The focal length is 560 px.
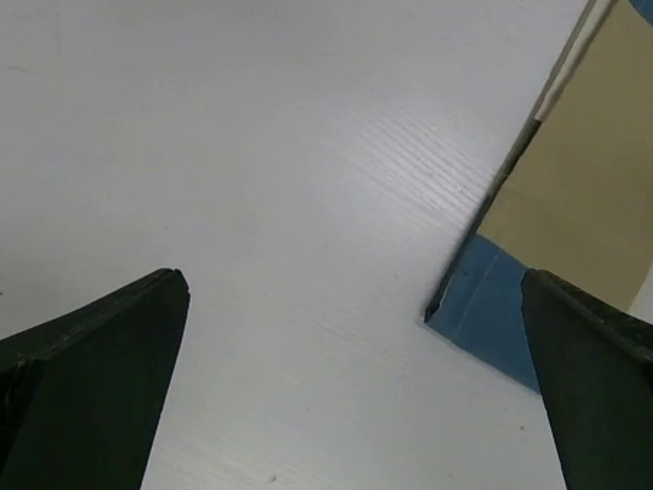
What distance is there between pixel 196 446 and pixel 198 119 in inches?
7.32

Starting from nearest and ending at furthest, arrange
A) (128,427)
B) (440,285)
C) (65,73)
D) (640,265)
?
1. (128,427)
2. (65,73)
3. (440,285)
4. (640,265)

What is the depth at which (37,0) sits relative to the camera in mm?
305

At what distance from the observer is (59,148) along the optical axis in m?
0.310

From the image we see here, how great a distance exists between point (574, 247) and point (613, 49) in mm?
139

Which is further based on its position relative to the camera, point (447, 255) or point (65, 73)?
point (447, 255)

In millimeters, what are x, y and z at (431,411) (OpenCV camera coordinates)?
(67, 105, 354)

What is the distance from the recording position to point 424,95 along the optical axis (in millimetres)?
342

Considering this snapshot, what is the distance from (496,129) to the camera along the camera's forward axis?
0.351m

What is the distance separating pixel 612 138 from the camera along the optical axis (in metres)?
0.363

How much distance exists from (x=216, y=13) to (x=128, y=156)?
95mm

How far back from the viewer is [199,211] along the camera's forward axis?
324 millimetres

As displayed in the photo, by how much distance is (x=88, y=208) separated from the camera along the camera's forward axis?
1.031 feet

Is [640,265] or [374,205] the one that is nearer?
[374,205]

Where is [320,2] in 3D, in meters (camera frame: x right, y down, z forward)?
(-0.004, -0.145, 0.329)

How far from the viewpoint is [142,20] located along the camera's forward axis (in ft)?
1.028

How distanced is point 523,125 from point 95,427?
321 mm

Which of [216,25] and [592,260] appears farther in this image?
[592,260]

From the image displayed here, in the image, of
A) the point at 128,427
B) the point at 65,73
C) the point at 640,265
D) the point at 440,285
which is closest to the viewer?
the point at 128,427

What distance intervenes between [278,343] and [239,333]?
0.023 m

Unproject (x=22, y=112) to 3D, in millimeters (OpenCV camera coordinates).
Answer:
(-161, -71, 307)

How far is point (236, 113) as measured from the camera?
1.064 ft

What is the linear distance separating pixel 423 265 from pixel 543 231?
0.085 metres
